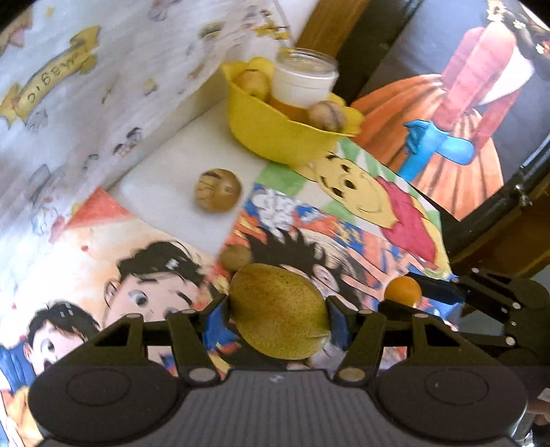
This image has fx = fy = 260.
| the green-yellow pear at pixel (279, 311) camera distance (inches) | 5 |
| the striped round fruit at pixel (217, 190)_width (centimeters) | 5 |
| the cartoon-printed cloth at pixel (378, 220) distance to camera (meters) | 0.38 |
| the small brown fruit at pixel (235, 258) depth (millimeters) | 227 |
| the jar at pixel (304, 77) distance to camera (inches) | 10 |
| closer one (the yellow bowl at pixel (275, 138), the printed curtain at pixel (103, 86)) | printed curtain |
